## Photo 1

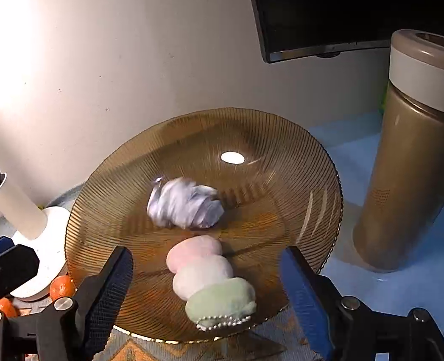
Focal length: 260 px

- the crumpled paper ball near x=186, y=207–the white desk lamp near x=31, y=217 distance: 0.24m.
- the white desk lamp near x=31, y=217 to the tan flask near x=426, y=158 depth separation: 0.18m.
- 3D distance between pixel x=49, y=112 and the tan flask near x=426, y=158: 0.39m.
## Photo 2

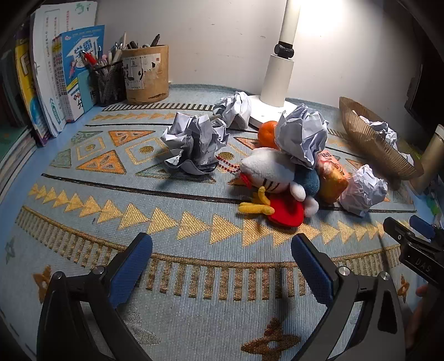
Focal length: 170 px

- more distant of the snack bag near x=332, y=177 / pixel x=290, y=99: Pixel x=290, y=99.
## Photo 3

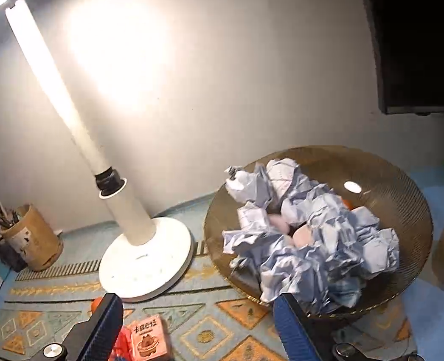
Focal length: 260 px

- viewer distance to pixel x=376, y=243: 0.22m.
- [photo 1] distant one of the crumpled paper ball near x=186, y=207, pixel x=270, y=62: The crumpled paper ball near x=186, y=207.
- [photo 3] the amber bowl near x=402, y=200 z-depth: 0.28m.
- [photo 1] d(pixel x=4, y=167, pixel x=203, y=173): 0.32m.
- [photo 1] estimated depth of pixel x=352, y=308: 0.07m.
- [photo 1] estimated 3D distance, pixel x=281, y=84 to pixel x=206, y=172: 0.15m.
